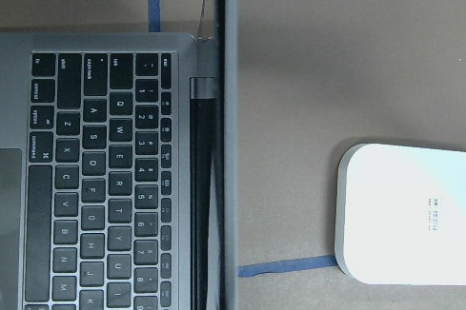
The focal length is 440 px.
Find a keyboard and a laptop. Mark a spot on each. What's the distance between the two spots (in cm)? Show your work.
Keyboard: pixel (100, 282), depth ≈ 32.9 cm
Laptop: pixel (66, 160), depth ≈ 33.3 cm
Gap in the image plane ≈ 9.5 cm
Depth gap = 33.3 - 32.9 = 0.4 cm
Distance = √(gap in the image plane² + depth gap²) = √(9.5² + 0.4²) = 9.5 cm
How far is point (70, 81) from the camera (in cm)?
33.9
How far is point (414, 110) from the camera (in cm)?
41.5
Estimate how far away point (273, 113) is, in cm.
38.1
